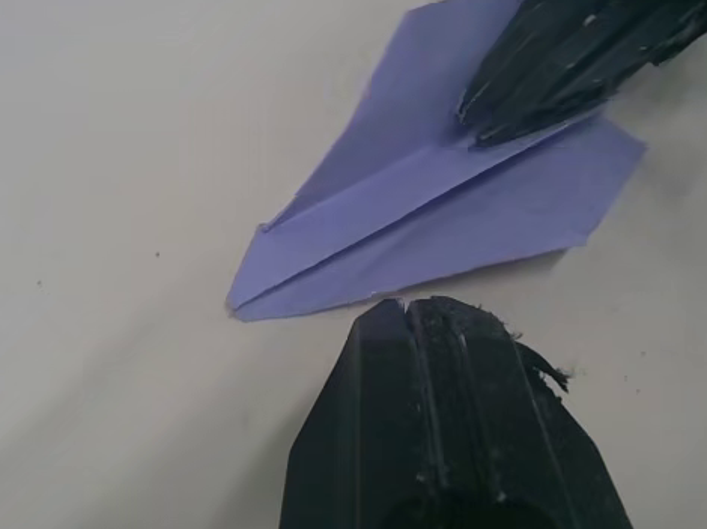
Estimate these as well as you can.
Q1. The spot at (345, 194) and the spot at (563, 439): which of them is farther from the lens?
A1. the spot at (345, 194)

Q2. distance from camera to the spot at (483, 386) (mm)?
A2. 64 mm

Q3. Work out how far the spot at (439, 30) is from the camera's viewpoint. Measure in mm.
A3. 152 mm

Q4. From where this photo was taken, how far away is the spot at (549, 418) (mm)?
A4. 64 mm

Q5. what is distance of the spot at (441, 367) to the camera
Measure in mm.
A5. 67 mm

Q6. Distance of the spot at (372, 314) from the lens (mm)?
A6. 86 mm

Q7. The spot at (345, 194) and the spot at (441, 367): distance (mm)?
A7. 86 mm

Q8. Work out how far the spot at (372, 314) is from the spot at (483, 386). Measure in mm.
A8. 26 mm

